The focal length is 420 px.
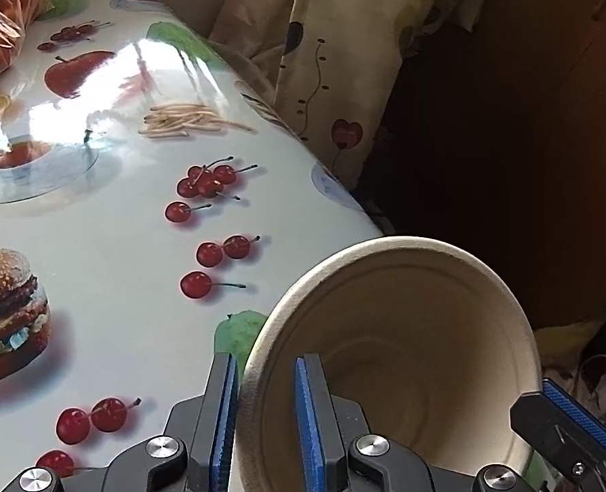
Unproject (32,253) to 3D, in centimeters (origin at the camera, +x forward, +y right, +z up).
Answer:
(21.4, -16.3, -0.4)

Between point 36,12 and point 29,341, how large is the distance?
0.372 m

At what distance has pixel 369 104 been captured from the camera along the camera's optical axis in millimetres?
516

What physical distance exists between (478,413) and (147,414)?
0.537ft

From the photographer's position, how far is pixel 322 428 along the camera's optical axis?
0.279 ft

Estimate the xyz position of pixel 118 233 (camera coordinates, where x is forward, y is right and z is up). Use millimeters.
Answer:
(249, -118, 9)

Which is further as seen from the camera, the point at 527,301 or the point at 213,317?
the point at 527,301

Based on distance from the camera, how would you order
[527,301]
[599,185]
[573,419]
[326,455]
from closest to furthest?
[326,455] < [573,419] < [599,185] < [527,301]

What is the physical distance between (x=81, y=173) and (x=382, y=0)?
0.385 meters

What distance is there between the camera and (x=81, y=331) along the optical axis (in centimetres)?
20.3

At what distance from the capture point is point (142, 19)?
393 mm

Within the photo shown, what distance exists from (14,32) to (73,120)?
12.3 cm

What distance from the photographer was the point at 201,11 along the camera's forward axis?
62.6 cm

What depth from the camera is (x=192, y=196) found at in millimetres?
290

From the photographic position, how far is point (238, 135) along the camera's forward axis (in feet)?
1.109

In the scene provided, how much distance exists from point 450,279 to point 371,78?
15.69 inches

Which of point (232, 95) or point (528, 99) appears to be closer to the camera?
point (232, 95)

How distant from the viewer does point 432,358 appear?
17.7 cm

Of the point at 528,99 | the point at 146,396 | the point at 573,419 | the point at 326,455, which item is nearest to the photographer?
the point at 326,455

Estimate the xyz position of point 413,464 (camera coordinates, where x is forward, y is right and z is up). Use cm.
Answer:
(7.2, 2.3, -4.3)

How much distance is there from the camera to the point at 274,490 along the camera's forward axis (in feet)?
0.383

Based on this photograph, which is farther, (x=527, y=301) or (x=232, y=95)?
(x=527, y=301)
